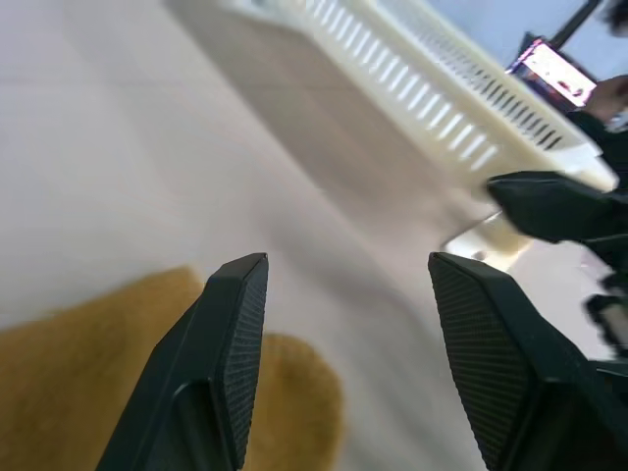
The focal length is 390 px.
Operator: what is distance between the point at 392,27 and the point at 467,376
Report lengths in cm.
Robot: 22.3 cm.
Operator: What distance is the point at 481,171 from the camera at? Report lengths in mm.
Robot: 222 mm.
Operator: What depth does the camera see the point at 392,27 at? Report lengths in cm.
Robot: 23.6 cm.
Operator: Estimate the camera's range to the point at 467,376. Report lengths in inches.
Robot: 3.1 in.
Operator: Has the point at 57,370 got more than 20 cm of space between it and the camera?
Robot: No.
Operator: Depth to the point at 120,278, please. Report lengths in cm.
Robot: 14.4 cm.
